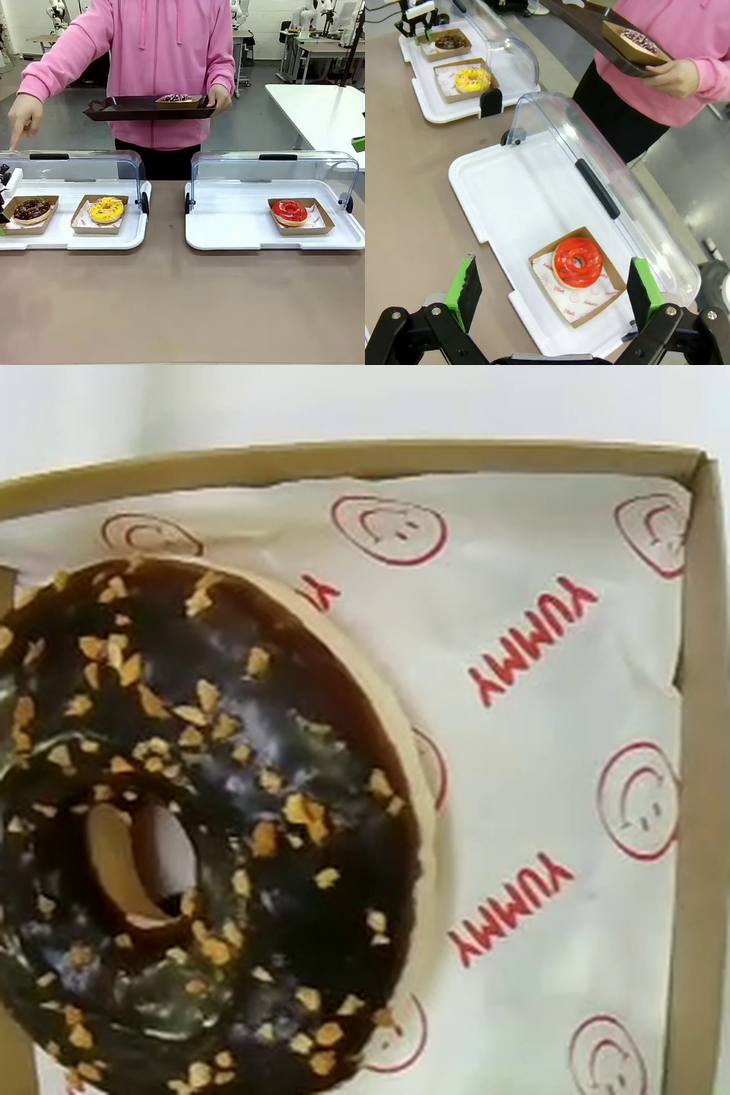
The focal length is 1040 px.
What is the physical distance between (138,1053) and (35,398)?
0.412ft

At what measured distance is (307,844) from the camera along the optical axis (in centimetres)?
14.0

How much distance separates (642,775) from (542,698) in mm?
20

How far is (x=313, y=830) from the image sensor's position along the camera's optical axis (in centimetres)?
13.9

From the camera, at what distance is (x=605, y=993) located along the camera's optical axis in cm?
16.1

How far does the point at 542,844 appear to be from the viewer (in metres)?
0.164

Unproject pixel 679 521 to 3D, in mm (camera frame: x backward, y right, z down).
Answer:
(-147, 46, -32)

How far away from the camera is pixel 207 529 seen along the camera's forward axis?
0.552 feet

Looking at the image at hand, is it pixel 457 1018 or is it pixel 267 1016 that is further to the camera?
pixel 457 1018

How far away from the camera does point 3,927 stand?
16.6 centimetres

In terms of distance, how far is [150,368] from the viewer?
18.4 cm

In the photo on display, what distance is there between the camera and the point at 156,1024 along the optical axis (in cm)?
15.8

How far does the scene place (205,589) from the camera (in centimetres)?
14.9

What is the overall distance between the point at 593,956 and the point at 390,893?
4.0cm

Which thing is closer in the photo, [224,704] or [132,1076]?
[224,704]

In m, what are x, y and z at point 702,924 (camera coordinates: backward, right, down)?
(-0.146, 0.050, 0.029)

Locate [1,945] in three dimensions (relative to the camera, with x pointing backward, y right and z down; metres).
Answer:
(-0.168, -0.063, 0.035)

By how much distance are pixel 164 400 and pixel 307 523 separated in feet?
0.145

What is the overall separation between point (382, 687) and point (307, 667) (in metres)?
0.016

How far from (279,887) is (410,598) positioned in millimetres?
54
